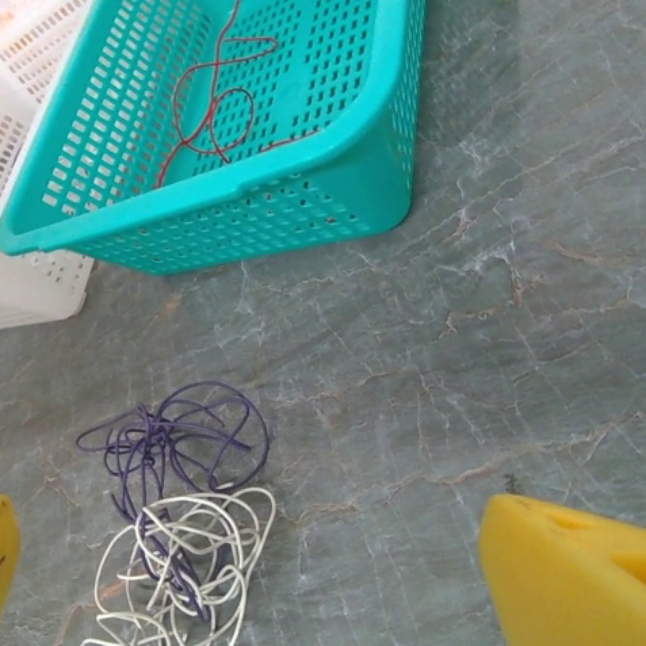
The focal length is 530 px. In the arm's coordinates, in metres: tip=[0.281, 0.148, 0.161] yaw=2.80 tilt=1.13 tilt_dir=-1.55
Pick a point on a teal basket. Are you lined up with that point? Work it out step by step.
Teal basket: at (336, 91)
Spot straight below the gripper: (484, 584)
Error right in the picture ≈ -0.026 m
Error up in the picture ≈ 0.296 m
Picture right, in the arm's axes = (cos(yaw), sin(yaw)) = (cos(2.80), sin(2.80)) = (-0.942, 0.335)
Picture up, in the arm's axes = (-sin(yaw), cos(yaw)) = (-0.335, -0.942)
Move = error right × picture right + error up × picture up = -0.026 × (-0.942, 0.335) + 0.296 × (-0.335, -0.942) = (-0.075, -0.288) m
Target = tip + move = (0.281, 0.148) + (-0.075, -0.288) = (0.206, -0.140) m
Distance to move = √((-0.075)² + (-0.288)²) = 0.298 m
Lined up (within 0.02 m)? 0.298 ≥ 0.02, so no
